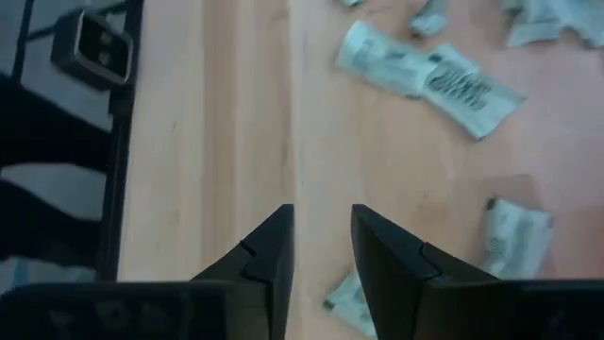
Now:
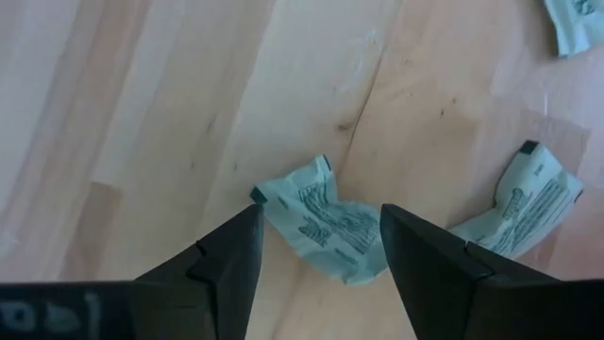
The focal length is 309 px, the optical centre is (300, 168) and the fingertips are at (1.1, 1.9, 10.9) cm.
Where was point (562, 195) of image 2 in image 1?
[532, 228]
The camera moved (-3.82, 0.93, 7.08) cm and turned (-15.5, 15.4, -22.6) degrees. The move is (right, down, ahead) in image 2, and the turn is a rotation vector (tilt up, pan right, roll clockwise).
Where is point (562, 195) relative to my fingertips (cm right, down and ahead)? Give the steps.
Match in image 1: (532, 228)
Lens distortion: small
Without the rotation = (532, 228) rotated by (15.5, -15.4, 22.6) degrees = (399, 199)
Disparity in x = 399 - 562 = -163 px
Pixels from centre = 399 - 300 = 99 px
Depth = (focal length * move right - pixels from centre * move ahead) / disparity = (309 * (-3.82) - 99 * 7.08) / (-163) = (-1180.38 - 700.92) / (-163) = -1881.3 / (-163) = 11.5 cm
Right of the camera = (x - centre x) * depth / focal length = (562 - 300) * 11.5 / 309 = 9.8 cm
Down from the camera = (y - centre y) * depth / focal length = (195 - 168) * 11.5 / 309 = 1.0 cm
From the fingertips = (right, down, depth) - fingertips = (9.8, 1.0, 11.5) - (1.1, 1.9, 10.9) = (8.7, -0.9, 0.6) cm
Would the fingertips close on that exact spot? no
